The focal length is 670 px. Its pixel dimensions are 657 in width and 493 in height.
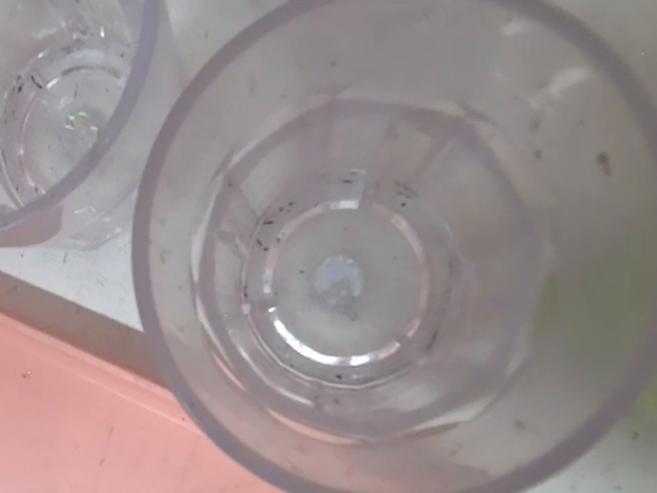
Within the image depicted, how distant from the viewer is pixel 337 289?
0.21 m

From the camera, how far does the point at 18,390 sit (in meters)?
0.20

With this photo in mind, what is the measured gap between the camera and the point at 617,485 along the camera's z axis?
206 mm

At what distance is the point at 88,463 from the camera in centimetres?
19.5

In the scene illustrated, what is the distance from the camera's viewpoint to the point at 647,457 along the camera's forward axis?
0.21m
